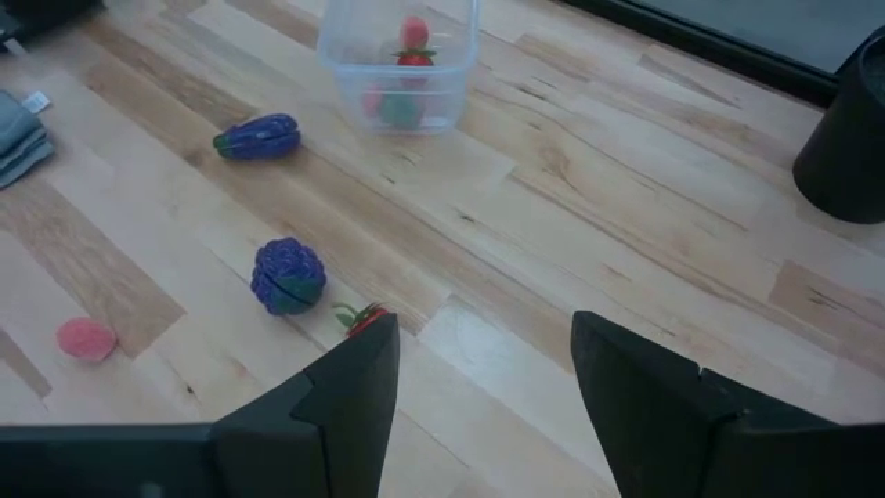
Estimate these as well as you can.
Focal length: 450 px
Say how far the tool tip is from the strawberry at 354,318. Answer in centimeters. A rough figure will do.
22cm.

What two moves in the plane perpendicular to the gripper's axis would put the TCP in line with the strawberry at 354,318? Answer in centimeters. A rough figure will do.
Left: 7cm and down: 10cm.

